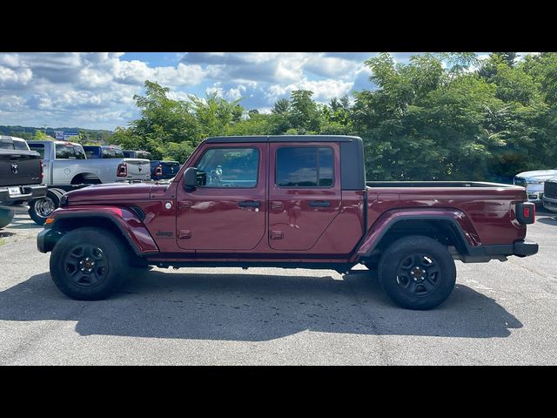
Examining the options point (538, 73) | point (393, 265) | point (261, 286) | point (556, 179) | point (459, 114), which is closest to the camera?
point (393, 265)

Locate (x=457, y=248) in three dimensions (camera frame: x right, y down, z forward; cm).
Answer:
(206, 46, 565)

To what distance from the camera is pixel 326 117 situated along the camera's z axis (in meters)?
18.4

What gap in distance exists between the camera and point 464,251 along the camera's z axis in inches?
217

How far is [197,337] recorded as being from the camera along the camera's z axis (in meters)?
4.51

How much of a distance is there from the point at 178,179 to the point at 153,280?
1.69 m

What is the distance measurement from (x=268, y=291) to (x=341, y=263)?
108cm

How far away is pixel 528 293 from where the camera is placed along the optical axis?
6.21 m

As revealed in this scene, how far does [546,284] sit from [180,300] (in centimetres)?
486

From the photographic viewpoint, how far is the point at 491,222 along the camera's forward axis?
17.7 ft

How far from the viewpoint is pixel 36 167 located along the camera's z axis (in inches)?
421

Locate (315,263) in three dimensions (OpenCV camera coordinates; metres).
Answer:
(0.42, 0.62, 5.62)

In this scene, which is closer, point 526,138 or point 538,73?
point 526,138

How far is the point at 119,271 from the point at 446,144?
12323 mm

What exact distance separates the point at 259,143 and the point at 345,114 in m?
12.2

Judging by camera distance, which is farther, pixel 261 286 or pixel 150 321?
pixel 261 286

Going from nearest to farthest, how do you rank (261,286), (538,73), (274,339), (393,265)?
(274,339) < (393,265) < (261,286) < (538,73)

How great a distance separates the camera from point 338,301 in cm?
575

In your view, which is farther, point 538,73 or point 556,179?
point 538,73

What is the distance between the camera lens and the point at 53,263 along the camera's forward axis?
5543 mm

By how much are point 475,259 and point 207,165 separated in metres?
3.23

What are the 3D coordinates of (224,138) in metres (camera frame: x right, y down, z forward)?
(-0.63, -0.82, 5.73)

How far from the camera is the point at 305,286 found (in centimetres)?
640
